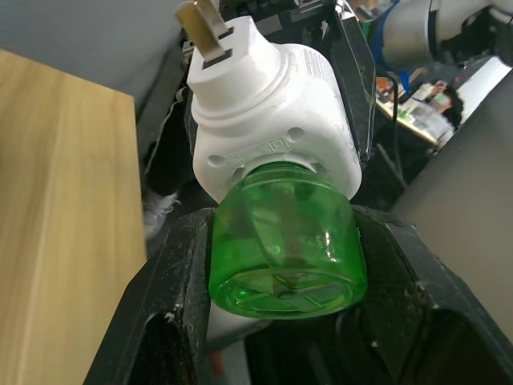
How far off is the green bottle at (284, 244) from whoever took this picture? Approx. 73 mm
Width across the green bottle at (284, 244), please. Approx. 38 mm
